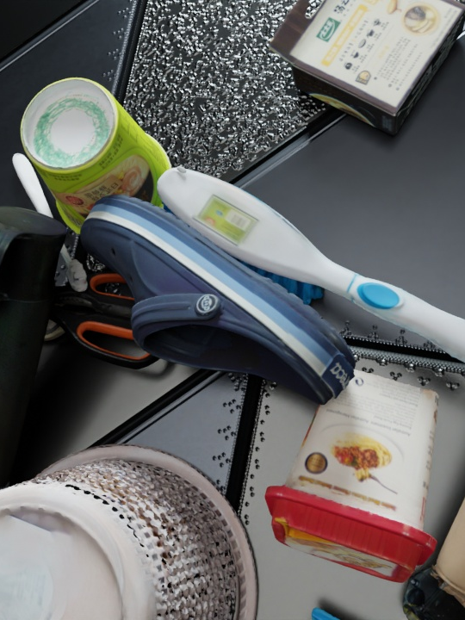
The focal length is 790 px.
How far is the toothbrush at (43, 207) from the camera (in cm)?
69.4
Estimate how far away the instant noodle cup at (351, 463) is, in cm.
57.1
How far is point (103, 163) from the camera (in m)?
0.607
